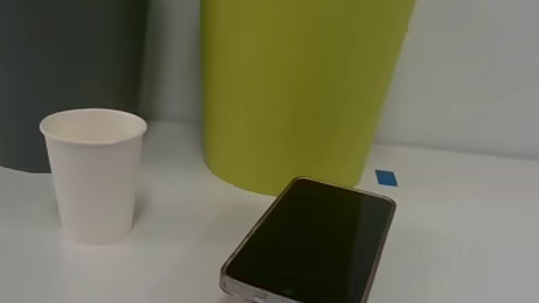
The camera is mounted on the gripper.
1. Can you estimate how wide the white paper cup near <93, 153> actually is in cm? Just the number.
6.0
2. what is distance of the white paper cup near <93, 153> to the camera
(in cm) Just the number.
34.4
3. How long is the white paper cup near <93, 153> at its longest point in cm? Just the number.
9.9
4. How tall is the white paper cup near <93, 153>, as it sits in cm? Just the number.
8.4
